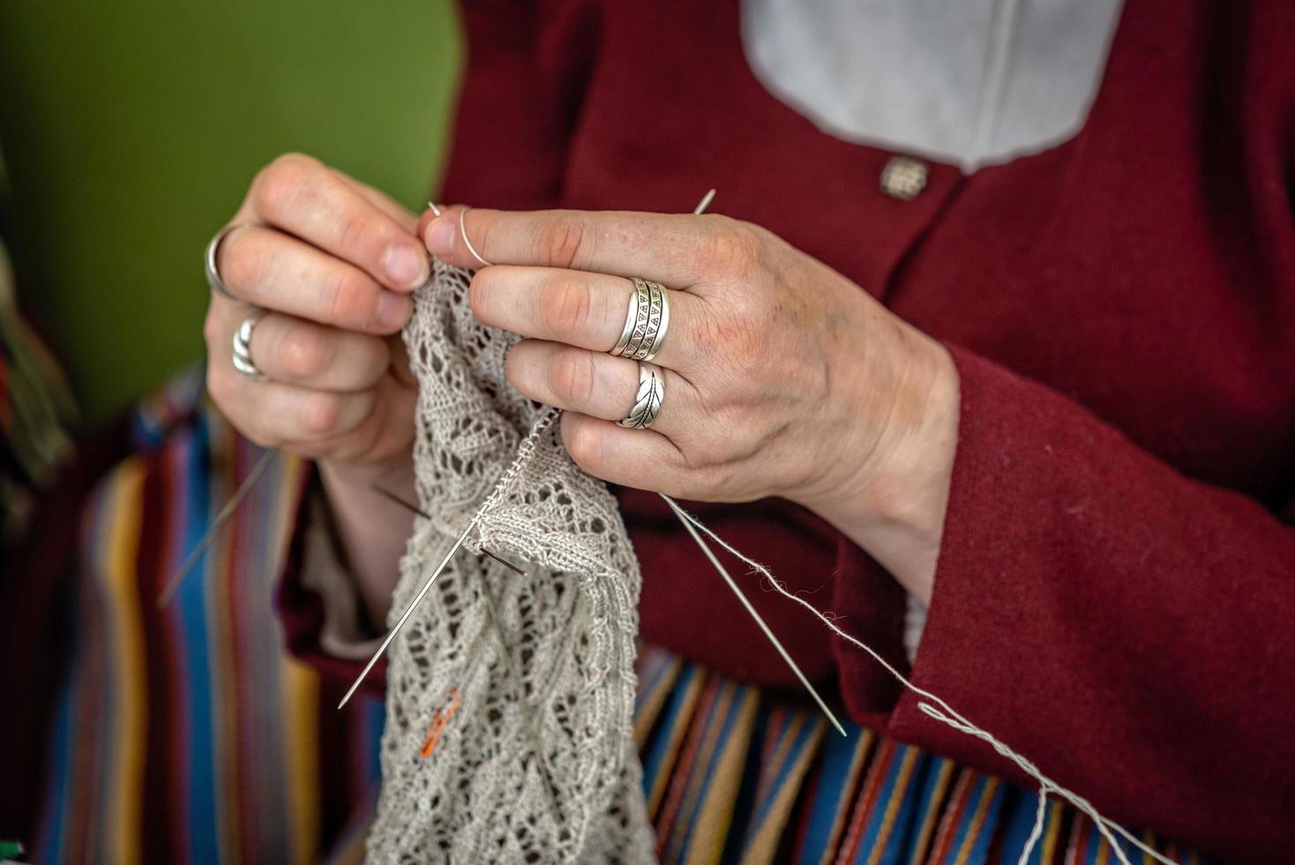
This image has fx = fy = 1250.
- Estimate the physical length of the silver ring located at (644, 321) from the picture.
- 2 cm
